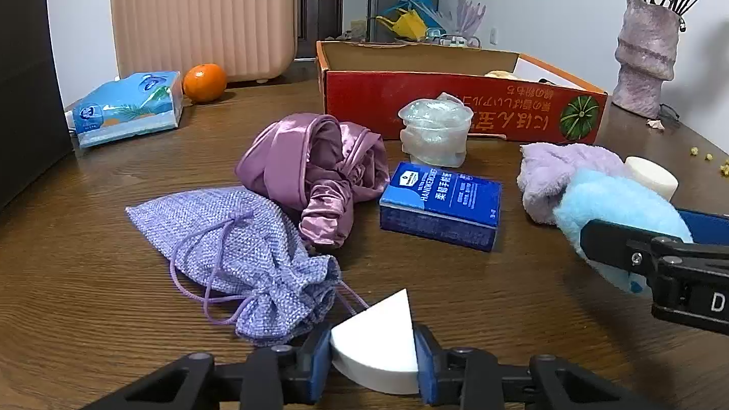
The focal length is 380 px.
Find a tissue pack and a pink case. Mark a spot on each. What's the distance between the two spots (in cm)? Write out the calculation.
Tissue pack: at (425, 201), depth ≈ 22.9 cm
Pink case: at (213, 1), depth ≈ 44.4 cm
Difference across the image ≈ 42.3 cm
Depth difference = 44.4 - 22.9 = 21.5 cm
Total distance = sqrt(difference across the image^2 + depth difference^2) = sqrt(42.3^2 + 21.5^2) = 47.5 cm
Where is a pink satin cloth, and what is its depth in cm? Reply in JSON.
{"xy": [318, 175], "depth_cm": 21.9}
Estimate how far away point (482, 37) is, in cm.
188.9
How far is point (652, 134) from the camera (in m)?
0.50
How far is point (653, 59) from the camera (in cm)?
51.9
